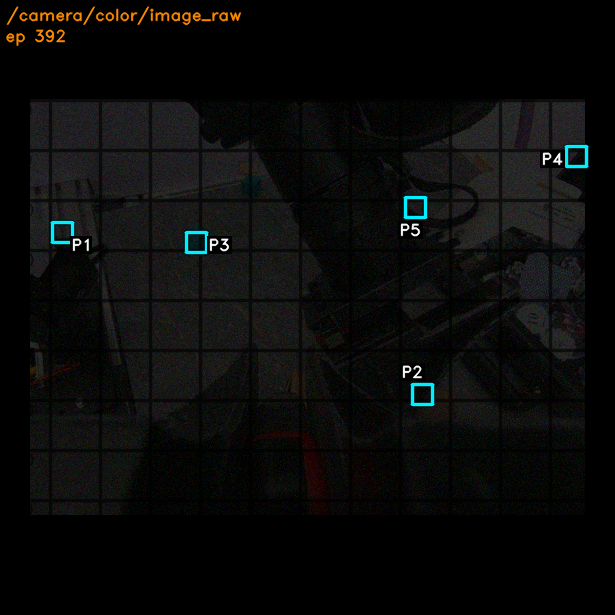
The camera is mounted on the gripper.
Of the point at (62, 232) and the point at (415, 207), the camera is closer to the point at (62, 232).
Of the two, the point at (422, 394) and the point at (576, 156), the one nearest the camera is the point at (422, 394).
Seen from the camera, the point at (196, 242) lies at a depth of 0.542 metres.
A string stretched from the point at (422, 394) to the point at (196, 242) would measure 0.426 metres.
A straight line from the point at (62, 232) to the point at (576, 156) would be 0.747 metres long.
